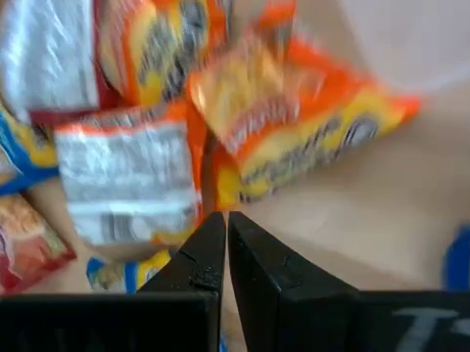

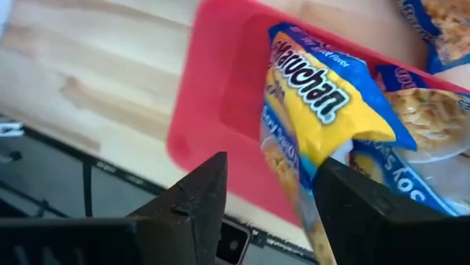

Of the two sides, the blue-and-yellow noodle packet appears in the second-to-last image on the left.
